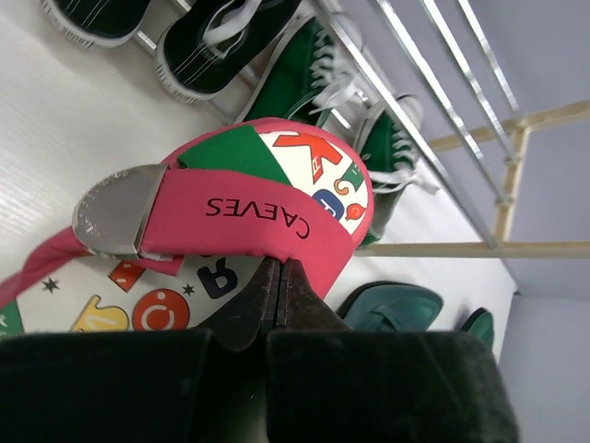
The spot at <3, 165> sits 26.2 centimetres from the camera.
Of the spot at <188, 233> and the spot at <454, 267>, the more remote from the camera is the spot at <454, 267>.
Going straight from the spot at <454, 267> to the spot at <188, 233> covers 64.1 centimetres.
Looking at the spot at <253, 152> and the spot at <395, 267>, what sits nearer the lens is the spot at <253, 152>.
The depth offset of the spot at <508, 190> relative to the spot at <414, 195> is -22.3 centimetres.
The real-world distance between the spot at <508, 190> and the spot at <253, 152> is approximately 32.2 centimetres.
